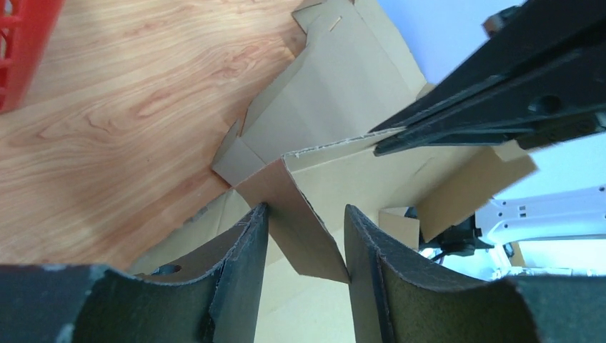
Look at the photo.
- I'd like the distance from the camera to the spot at (360, 219). Give it in inches.
- 5 in.
- What's the depth of the spot at (400, 35) in this frame? Give it in inches.
- 27 in.
- The spot at (584, 228) or the spot at (421, 85), which one's closer?
- The spot at (584, 228).
- Say how far the spot at (584, 228) is from the spot at (224, 261). Give it in inches.
- 18 in.
- What is the true 3D distance from the spot at (206, 80) to the spot at (421, 85)? Give it in inches.
- 21 in.
- Range to the spot at (429, 121)? Give it in inches.
- 6 in.
- Looking at this photo, what's the depth of the spot at (206, 80)? Give it in inches.
- 15 in.
